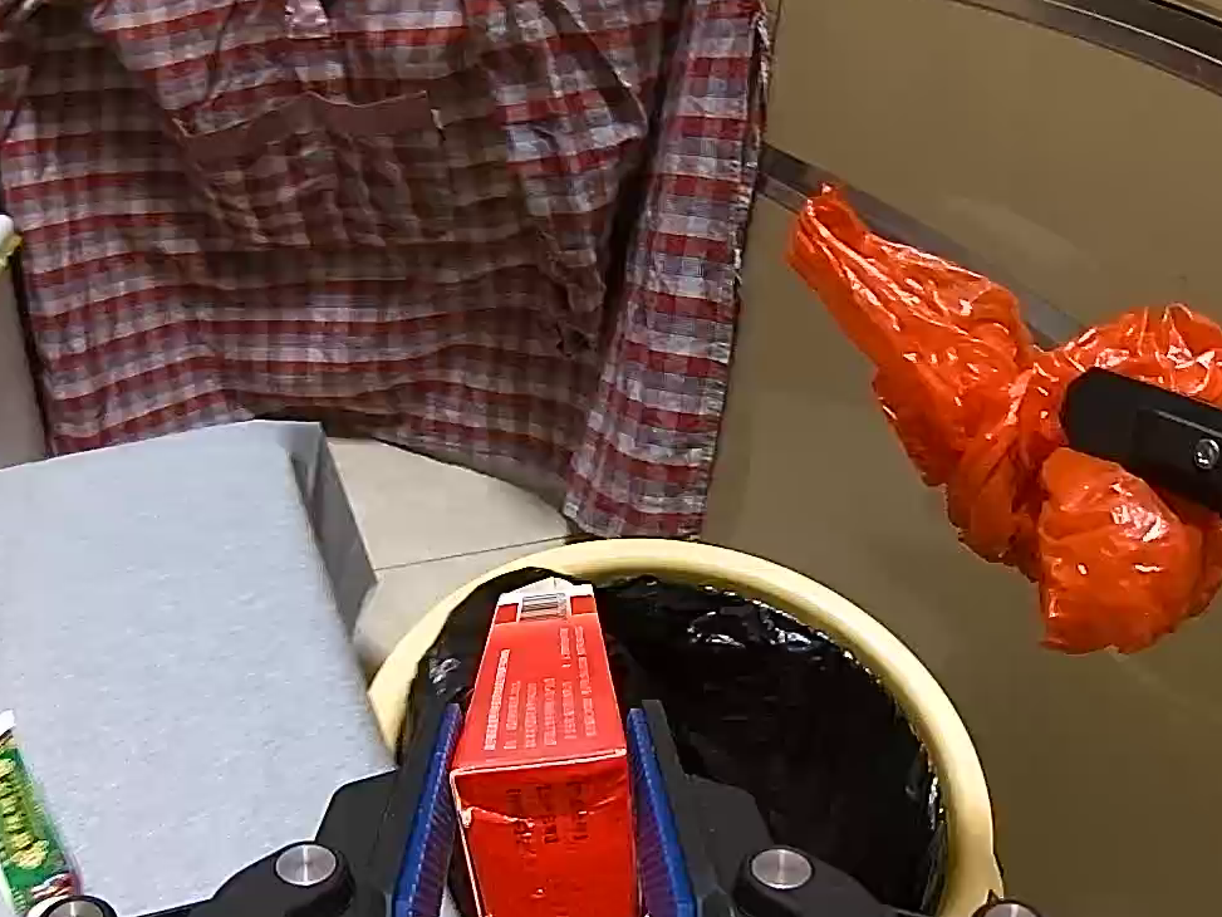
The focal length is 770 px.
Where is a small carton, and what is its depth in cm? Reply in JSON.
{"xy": [543, 765], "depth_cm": 10.4}
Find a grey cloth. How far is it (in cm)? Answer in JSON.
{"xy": [145, 601], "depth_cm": 30.1}
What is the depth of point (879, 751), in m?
0.353
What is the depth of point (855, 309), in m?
0.170
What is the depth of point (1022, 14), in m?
0.269
